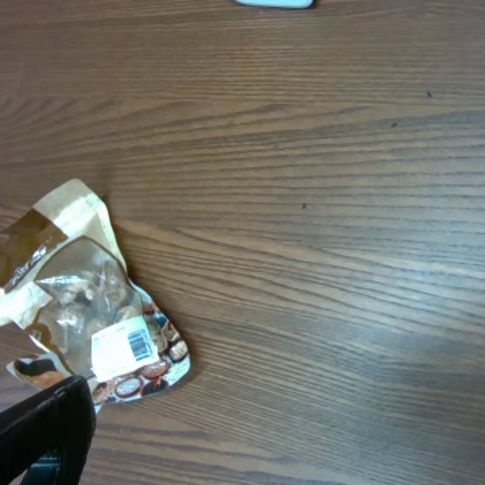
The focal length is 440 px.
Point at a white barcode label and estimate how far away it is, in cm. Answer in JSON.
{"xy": [124, 350], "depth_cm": 34.9}
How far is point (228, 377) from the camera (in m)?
0.359
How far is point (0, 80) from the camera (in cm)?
49.9
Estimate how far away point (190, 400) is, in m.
0.366
